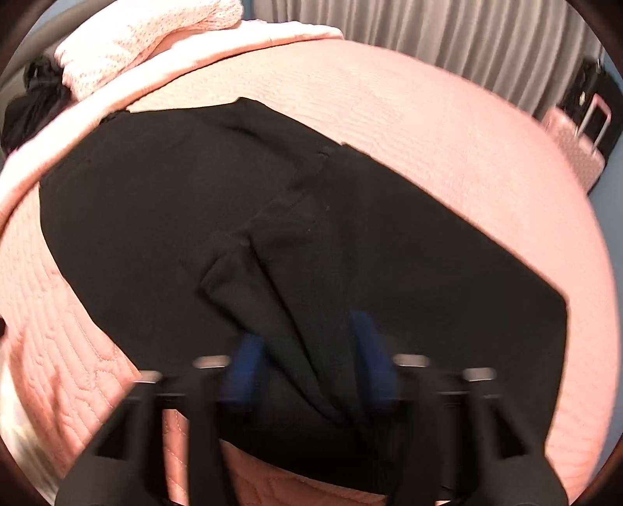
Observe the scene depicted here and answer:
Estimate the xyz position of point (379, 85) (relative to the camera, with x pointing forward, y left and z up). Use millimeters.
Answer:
(327, -115, 290)

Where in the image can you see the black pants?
[272,217]

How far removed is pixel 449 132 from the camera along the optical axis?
253 mm

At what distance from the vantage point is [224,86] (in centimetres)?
28.2

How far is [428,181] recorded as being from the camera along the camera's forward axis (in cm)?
18.3

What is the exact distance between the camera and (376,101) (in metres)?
0.276

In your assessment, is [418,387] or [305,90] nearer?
[418,387]

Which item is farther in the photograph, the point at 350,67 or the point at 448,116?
the point at 350,67

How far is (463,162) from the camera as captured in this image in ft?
0.697

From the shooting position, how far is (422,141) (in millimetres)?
223

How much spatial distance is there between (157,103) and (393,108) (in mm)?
351

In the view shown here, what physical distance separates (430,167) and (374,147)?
56mm

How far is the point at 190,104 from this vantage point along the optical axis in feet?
0.803

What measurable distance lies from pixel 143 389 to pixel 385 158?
0.739ft

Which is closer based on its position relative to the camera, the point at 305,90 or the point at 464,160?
the point at 464,160

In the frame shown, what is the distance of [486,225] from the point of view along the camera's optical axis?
0.532 feet

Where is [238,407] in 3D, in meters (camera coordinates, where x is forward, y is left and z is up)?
(0.064, 0.024, -0.049)

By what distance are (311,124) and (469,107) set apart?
15.72 inches
